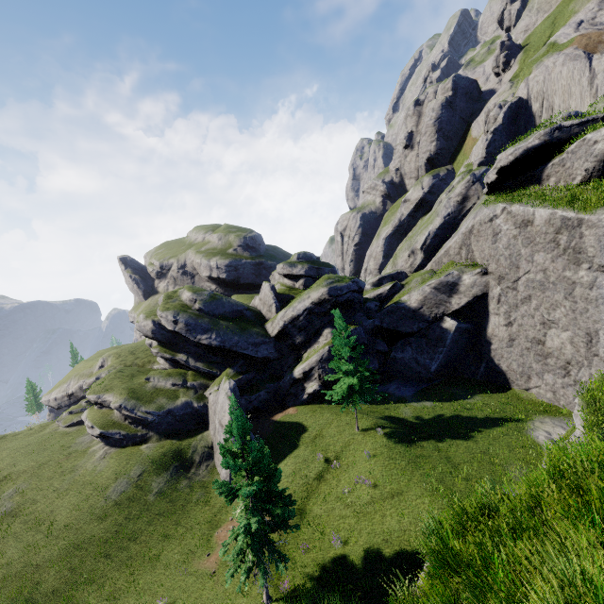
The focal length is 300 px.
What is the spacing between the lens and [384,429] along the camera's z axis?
25.3m

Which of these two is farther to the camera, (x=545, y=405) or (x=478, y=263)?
(x=478, y=263)

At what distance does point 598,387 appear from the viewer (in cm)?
1727

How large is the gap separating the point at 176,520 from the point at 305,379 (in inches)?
642

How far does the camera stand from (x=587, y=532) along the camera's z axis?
5.47 metres

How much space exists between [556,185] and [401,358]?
71.5ft

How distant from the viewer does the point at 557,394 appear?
2503 cm

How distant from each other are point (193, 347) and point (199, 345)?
1.17 metres

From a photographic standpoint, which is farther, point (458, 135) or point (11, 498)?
point (458, 135)

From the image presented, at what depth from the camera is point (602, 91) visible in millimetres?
37312

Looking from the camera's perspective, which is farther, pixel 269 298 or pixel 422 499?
pixel 269 298

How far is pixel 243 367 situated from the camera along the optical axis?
119ft

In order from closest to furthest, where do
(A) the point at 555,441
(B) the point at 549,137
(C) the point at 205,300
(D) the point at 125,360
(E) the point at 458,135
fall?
(A) the point at 555,441 < (B) the point at 549,137 < (C) the point at 205,300 < (D) the point at 125,360 < (E) the point at 458,135

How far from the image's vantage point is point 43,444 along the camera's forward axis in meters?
34.6

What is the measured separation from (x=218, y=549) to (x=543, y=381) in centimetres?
2904

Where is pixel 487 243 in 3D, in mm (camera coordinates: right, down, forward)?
(17885, -5688, 29125)

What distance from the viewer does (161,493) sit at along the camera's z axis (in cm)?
2631

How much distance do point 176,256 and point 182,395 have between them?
135 feet

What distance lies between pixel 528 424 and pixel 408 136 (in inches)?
2571

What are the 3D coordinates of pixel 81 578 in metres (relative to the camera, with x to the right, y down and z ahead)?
(-14.83, 18.64, 20.33)

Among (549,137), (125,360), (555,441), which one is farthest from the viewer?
(125,360)

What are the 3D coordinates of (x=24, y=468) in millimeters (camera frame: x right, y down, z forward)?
(-27724, 16616, 30125)

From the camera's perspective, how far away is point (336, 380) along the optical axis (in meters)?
32.1
